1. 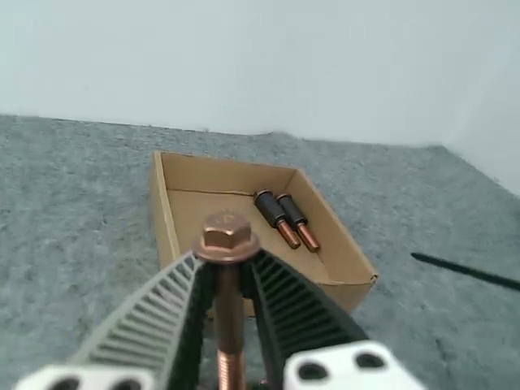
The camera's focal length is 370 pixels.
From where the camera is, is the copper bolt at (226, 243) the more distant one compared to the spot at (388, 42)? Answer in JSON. {"value": false}
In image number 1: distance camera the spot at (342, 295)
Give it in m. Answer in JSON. {"value_m": 0.295}
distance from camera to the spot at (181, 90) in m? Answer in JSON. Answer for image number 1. {"value_m": 0.533}
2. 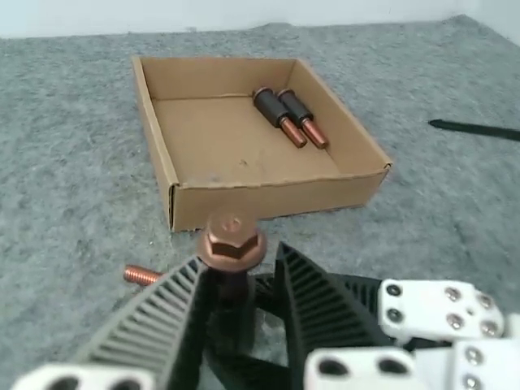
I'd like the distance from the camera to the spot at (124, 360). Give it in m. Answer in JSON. {"value_m": 0.076}
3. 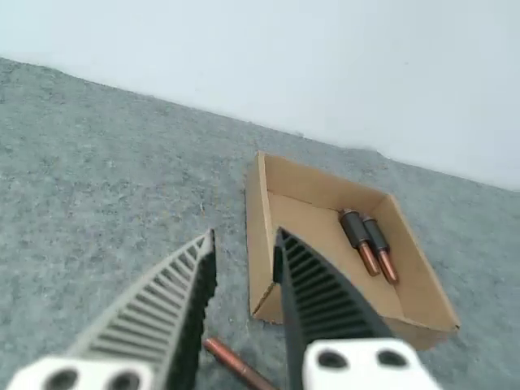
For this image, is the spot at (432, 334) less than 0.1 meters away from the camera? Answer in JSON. {"value": false}
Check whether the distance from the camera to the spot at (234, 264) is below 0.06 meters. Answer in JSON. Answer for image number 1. {"value": false}
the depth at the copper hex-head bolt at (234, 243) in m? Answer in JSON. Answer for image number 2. {"value_m": 0.109}
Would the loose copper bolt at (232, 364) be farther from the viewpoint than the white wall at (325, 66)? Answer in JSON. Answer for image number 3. {"value": false}
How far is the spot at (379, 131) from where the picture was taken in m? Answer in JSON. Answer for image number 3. {"value_m": 0.552}
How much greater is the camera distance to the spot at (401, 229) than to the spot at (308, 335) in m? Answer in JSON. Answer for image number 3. {"value_m": 0.262}
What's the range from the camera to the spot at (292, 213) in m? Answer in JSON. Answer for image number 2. {"value_m": 0.292}
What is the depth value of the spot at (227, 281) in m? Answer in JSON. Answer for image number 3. {"value_m": 0.264}
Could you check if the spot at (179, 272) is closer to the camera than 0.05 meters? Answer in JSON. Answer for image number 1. {"value": false}
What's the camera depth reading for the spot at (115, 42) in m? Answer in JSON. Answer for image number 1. {"value_m": 0.467}
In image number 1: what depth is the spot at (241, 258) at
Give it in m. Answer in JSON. {"value_m": 0.120}
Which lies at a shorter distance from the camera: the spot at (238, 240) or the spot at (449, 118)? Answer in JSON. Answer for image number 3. {"value": "spot at (238, 240)"}
